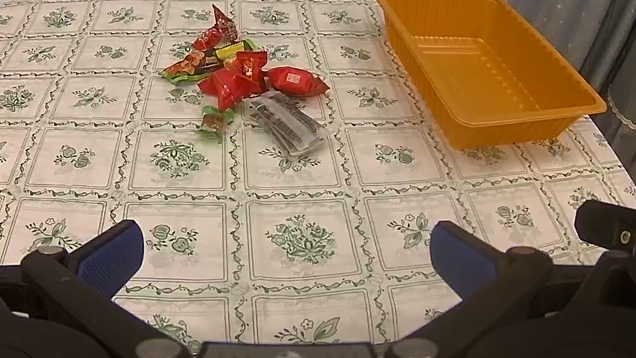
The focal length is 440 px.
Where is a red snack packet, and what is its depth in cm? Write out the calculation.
Location: (293, 81)
Opposite edges: (266, 74), (327, 89)
Size in the image = √((327 − 266)² + (89 − 74)²) = 63 px
Physical size ≈ 6.6 cm
Distance from the camera = focal length × physical size ÷ size in the image = 440 × 6.6 ÷ 63 = 46.1 cm
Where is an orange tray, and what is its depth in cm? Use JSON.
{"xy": [493, 83], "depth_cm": 52.1}
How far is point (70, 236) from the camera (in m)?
0.310
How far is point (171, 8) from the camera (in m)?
0.583
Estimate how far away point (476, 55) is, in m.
0.568
